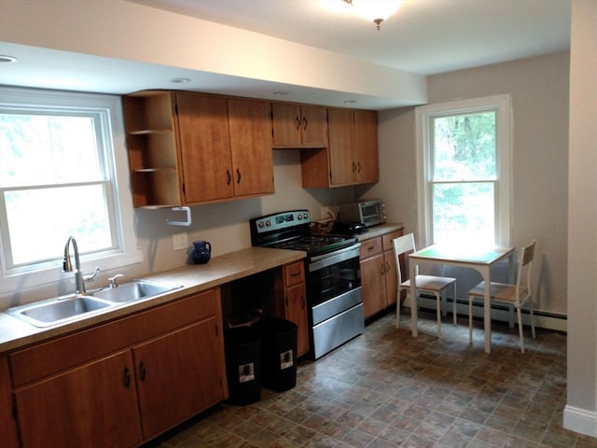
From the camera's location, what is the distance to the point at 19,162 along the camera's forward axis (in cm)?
256

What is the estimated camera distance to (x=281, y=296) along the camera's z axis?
3291 mm

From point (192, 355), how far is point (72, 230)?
110cm

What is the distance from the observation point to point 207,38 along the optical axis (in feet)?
7.84

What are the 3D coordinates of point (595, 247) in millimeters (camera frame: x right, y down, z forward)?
(1540, 123, 2303)

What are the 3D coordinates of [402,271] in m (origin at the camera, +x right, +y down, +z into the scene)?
(1.09, 0.49, 4.64)

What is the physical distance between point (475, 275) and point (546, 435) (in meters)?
2.00

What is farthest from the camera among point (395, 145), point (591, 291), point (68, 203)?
point (395, 145)

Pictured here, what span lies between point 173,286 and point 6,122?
1316 millimetres

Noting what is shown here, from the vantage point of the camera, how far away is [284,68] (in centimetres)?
283

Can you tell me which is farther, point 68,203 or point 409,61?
point 409,61

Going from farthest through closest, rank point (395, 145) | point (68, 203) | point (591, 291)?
point (395, 145)
point (68, 203)
point (591, 291)

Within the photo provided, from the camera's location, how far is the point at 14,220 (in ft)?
8.36

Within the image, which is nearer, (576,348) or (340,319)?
(576,348)

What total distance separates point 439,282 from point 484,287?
0.51 m

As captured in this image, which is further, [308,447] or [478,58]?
[478,58]

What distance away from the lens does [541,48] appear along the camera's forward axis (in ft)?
11.2

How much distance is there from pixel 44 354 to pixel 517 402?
271 centimetres

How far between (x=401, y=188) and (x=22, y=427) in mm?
3757

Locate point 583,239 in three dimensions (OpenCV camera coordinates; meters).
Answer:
(1.50, 0.08, 2.33)

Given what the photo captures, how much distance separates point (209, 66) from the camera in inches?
94.7

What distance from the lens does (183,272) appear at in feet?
10.1

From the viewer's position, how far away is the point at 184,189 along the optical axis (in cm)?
290
